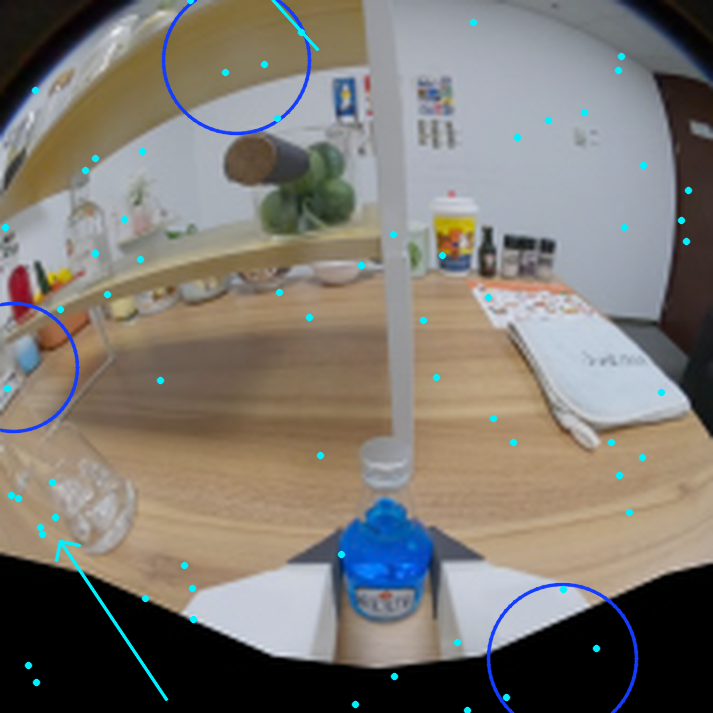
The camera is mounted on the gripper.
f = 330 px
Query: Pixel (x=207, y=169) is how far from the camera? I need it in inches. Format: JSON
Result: {"result_in": 67.4}
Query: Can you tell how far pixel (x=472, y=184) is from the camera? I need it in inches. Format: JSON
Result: {"result_in": 65.4}
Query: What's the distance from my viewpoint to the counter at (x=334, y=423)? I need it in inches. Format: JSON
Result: {"result_in": 10.7}
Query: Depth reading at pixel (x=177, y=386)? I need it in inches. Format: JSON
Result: {"result_in": 13.7}
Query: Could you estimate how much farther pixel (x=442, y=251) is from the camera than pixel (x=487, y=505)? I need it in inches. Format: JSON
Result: {"result_in": 14.9}
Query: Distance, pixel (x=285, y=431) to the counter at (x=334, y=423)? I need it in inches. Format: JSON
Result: {"result_in": 1.7}
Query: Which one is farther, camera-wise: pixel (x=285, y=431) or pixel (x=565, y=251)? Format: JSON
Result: {"result": "pixel (x=565, y=251)"}
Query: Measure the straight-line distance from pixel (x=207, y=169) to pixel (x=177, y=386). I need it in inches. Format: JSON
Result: {"result_in": 79.5}
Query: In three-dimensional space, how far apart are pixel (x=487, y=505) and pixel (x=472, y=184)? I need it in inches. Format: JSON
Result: {"result_in": 76.8}
